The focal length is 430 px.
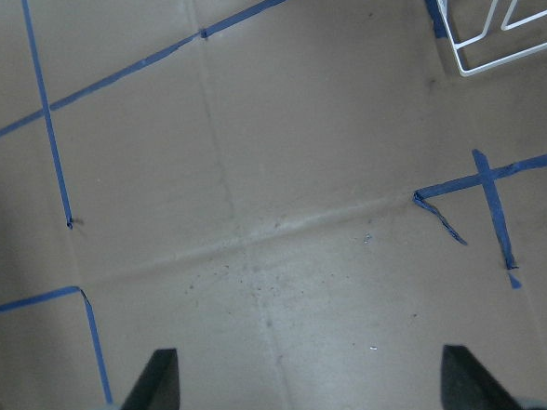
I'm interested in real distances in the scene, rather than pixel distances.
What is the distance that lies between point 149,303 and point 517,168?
1.393ft

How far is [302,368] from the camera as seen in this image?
0.459m

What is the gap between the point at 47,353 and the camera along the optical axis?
59.4 centimetres

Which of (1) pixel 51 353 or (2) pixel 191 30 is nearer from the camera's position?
(2) pixel 191 30

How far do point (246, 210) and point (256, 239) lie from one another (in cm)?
3.4

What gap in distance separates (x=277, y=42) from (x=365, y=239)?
228 mm

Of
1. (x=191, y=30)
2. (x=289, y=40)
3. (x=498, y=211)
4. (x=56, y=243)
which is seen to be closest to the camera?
(x=498, y=211)

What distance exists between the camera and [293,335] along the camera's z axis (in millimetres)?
462

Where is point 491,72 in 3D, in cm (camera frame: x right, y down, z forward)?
(19.6, -11.9, 38.7)

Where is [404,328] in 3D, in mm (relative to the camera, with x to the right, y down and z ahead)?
(127, 120, 420)

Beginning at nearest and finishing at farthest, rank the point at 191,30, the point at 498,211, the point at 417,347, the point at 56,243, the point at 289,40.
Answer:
the point at 498,211, the point at 417,347, the point at 289,40, the point at 191,30, the point at 56,243

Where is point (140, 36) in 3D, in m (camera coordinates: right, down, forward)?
(-0.161, -0.205, 0.525)

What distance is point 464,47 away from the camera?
0.393 m

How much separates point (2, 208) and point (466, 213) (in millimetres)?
609

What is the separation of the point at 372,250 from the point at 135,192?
29.4 cm

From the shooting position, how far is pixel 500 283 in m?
0.388

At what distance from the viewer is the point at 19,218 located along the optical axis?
60.8 centimetres

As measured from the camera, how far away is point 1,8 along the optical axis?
0.613 m

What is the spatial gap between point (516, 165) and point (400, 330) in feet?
0.613

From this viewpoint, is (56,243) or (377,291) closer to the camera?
(377,291)

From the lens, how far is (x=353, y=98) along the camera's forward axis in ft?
1.419

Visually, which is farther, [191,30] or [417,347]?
[191,30]

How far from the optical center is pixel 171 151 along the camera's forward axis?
1.681 feet
